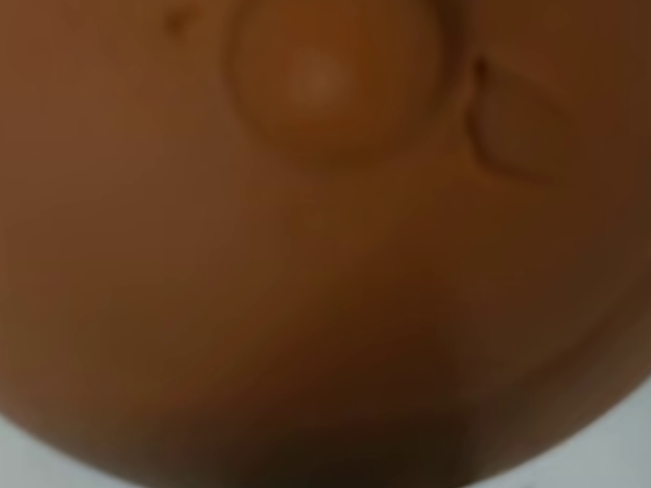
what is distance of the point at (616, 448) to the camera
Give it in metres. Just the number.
0.24

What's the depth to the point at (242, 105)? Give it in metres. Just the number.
0.12

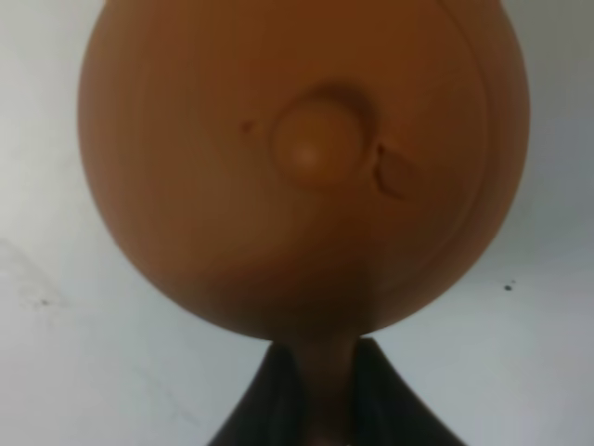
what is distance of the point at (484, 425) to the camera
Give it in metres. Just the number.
0.19

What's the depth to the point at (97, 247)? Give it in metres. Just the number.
0.16

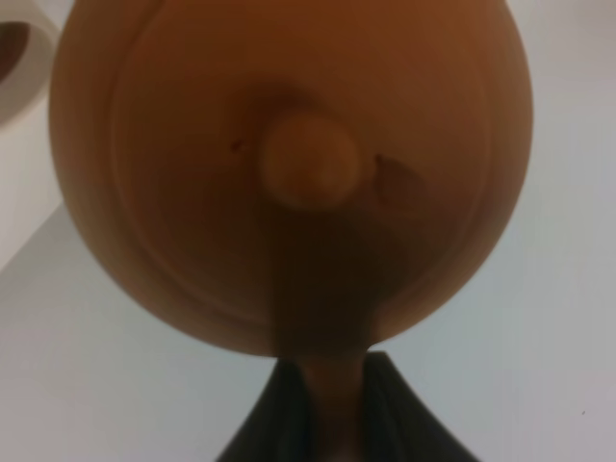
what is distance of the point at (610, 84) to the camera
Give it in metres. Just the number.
0.27

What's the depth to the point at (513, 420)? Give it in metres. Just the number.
0.32

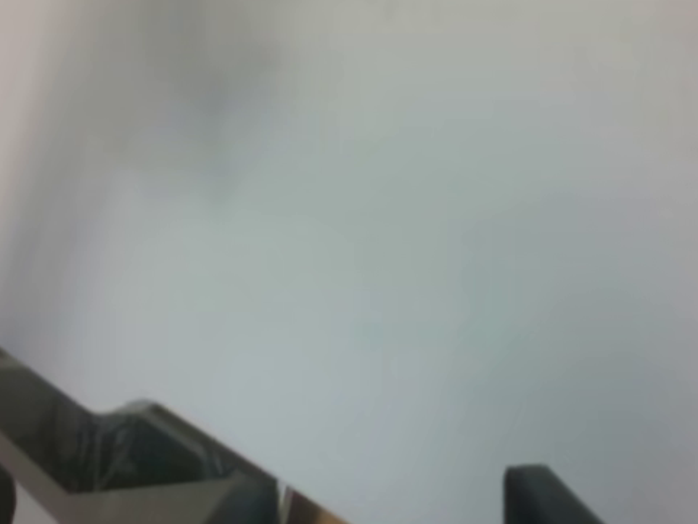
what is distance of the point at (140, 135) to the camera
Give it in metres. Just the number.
0.46

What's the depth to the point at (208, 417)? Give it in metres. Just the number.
0.40

